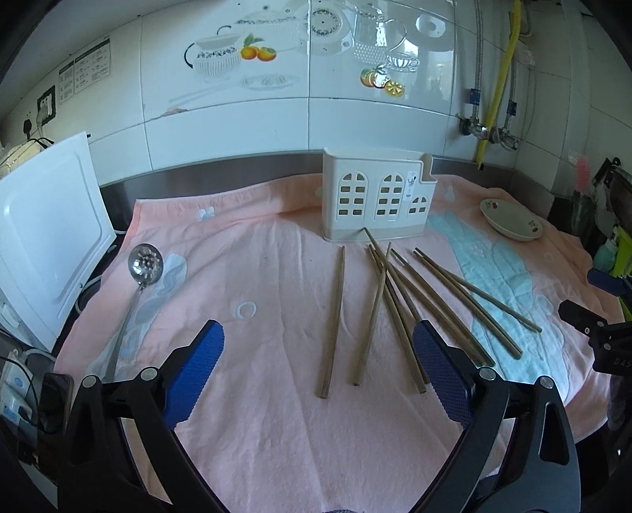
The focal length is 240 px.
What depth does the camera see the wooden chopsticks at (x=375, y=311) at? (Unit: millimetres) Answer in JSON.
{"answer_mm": 275}
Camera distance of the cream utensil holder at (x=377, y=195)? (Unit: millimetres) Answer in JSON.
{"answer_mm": 356}
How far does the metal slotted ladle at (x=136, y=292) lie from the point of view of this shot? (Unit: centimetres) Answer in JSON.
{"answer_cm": 28.5}
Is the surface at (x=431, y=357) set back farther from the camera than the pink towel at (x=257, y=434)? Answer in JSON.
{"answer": false}
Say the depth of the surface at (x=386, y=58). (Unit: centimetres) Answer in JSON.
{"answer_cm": 35.2}
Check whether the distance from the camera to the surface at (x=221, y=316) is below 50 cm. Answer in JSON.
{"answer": true}
